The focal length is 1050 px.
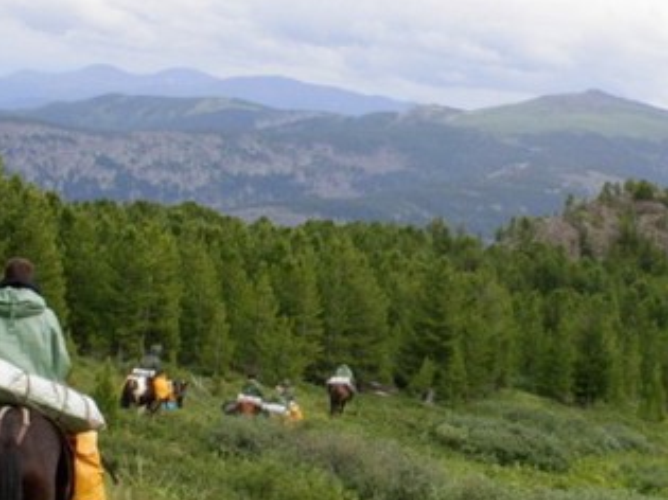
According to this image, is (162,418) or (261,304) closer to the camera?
(162,418)

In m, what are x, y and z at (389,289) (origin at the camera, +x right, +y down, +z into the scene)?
(3.92, 2.80, 73.36)

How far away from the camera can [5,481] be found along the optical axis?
7270 mm

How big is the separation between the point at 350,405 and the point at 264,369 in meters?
5.36

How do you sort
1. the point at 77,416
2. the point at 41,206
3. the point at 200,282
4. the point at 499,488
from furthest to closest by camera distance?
the point at 200,282 → the point at 41,206 → the point at 499,488 → the point at 77,416

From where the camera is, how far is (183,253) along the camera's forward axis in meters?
65.6

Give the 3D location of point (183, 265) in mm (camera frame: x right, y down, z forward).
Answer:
(-8811, 999, 62521)

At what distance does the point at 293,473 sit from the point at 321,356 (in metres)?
40.0

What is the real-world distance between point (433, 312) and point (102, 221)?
834 inches

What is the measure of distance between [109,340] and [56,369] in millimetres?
46339

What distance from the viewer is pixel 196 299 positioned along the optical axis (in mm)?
57763

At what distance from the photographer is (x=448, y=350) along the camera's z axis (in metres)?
65.1

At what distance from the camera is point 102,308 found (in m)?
53.0

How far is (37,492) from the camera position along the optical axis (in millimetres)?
7418

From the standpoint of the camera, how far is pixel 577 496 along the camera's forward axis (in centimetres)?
2565

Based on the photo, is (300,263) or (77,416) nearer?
(77,416)

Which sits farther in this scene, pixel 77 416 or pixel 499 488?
pixel 499 488

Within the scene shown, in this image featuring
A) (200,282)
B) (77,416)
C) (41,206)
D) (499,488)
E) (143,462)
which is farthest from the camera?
(200,282)

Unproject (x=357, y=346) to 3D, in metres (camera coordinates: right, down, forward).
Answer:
(1.46, 5.92, 63.71)

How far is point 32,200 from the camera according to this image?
1865 inches

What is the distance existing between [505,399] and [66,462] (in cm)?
5984

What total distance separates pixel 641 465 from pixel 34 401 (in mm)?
42709

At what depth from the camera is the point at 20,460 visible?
7.33m
